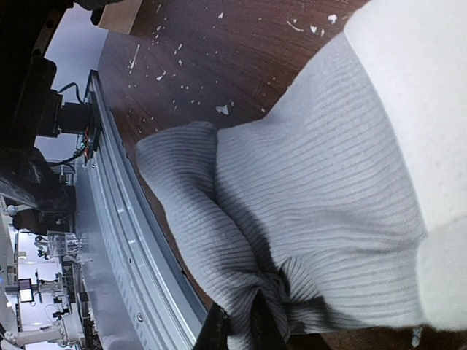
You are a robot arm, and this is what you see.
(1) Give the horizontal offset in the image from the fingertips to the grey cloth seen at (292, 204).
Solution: 1.7 cm to the right.
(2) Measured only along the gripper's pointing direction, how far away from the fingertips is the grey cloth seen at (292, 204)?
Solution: 0.6 cm.
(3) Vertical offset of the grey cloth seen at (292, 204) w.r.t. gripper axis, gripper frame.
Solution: 4.6 cm up.
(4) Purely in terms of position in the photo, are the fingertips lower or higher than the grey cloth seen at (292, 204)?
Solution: Lower.
